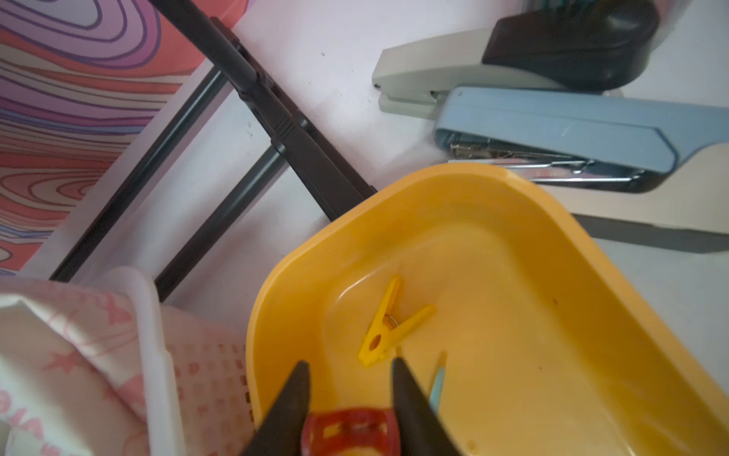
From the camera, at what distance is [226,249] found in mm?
258

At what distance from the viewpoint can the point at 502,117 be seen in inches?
5.65

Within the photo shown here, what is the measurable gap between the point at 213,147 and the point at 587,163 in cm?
35.0

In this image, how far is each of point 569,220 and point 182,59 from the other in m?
0.521

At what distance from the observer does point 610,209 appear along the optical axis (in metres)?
0.121

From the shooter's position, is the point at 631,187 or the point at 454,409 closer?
the point at 631,187

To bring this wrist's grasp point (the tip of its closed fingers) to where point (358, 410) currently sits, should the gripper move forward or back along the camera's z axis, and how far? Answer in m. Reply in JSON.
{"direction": "back", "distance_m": 0.021}

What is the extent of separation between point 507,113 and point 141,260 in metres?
0.406

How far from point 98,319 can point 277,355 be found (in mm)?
87

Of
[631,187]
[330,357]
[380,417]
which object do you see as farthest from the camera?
[330,357]

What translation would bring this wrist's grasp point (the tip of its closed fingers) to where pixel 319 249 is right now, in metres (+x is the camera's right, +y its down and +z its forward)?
(-0.020, -0.039, 0.052)

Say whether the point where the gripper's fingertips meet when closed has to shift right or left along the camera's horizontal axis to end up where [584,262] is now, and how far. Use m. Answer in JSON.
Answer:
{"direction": "right", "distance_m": 0.083}

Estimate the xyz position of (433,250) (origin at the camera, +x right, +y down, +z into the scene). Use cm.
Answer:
(5.6, 1.4, 17.6)

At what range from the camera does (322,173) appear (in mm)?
190

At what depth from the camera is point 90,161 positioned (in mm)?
446

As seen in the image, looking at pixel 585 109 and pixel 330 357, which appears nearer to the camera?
pixel 585 109

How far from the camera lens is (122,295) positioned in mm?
132

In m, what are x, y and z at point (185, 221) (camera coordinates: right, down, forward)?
(-0.198, -0.007, 0.303)

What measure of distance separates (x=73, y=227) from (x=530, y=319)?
655 millimetres

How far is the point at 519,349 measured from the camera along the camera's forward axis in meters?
0.142

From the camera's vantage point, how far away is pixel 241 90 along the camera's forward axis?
24.5 cm

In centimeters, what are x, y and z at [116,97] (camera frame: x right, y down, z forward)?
(-36.8, -19.0, 39.8)

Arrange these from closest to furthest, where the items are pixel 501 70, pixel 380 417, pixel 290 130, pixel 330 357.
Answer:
1. pixel 380 417
2. pixel 501 70
3. pixel 330 357
4. pixel 290 130

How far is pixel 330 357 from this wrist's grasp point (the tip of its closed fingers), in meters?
0.099

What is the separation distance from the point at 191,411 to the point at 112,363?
0.041m

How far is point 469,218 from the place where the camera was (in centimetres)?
16.1

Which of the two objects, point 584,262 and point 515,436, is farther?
point 515,436
